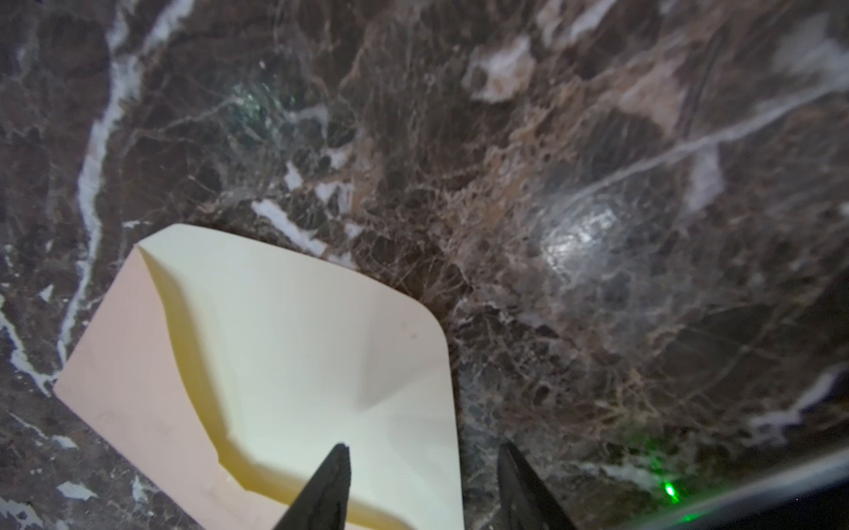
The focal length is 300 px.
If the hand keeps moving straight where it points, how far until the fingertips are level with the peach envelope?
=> 25 mm
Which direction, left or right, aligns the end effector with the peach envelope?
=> Left
